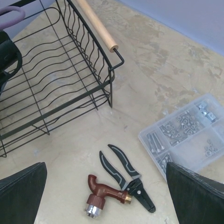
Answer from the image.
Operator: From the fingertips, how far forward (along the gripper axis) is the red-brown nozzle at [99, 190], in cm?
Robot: About 13.3 centimeters
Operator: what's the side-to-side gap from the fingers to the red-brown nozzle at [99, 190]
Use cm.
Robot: Left 1.7 centimeters
